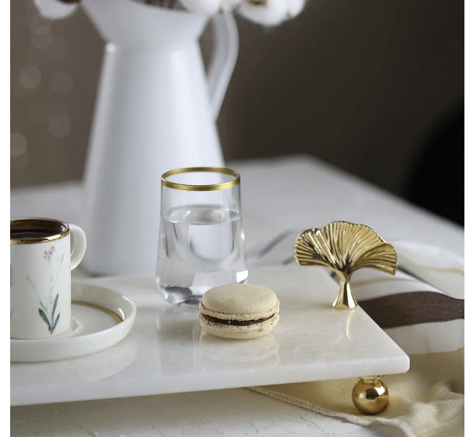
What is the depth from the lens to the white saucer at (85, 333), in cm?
79.6
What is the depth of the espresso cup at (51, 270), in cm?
78.4
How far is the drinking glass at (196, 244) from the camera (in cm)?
84.1
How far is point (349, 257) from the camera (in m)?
0.851
